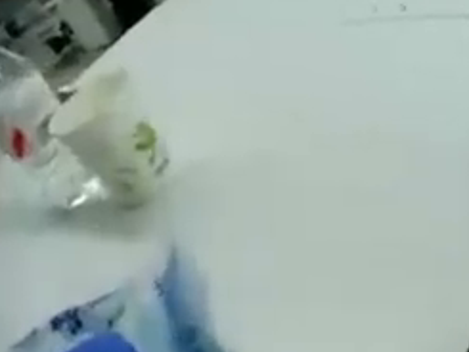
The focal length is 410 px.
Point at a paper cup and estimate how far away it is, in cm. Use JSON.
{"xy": [98, 123], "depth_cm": 23.6}
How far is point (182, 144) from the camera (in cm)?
32.5
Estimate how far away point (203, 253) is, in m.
0.235
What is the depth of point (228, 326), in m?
0.195
